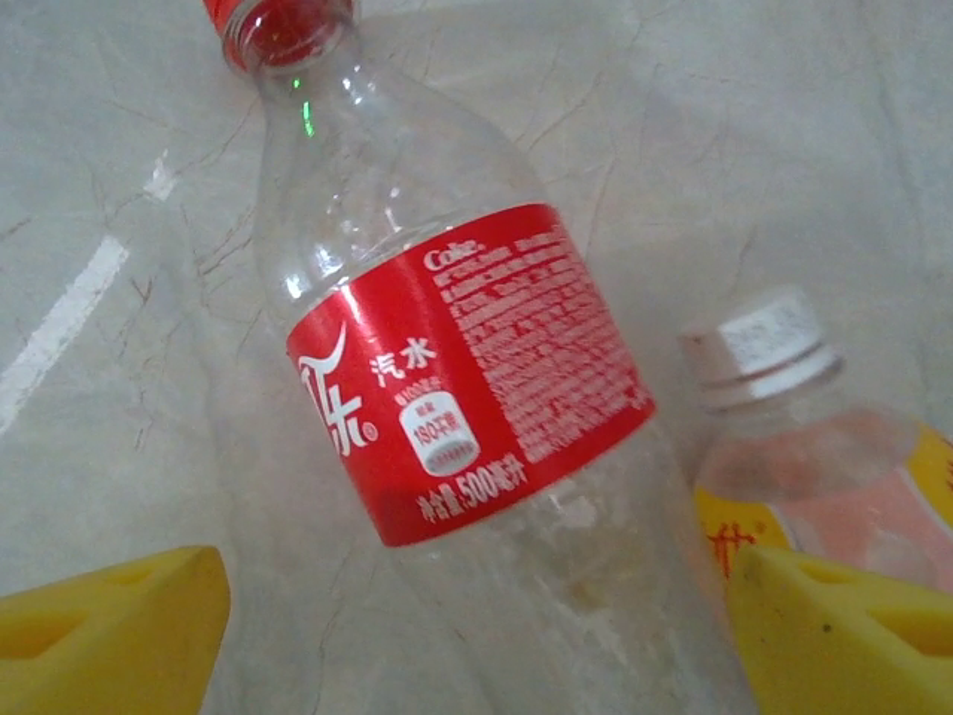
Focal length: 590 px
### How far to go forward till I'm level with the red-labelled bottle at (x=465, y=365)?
1.6 cm

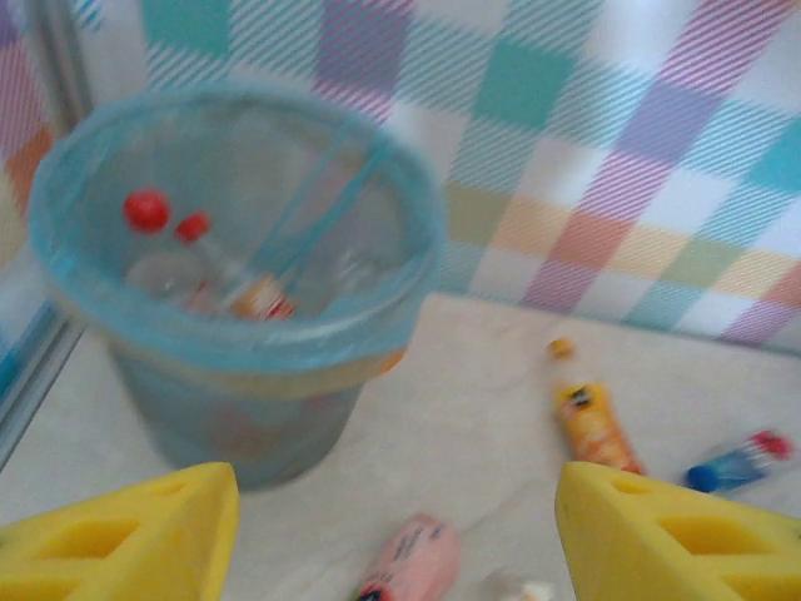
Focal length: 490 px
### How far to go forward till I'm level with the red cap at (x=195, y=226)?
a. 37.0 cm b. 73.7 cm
a

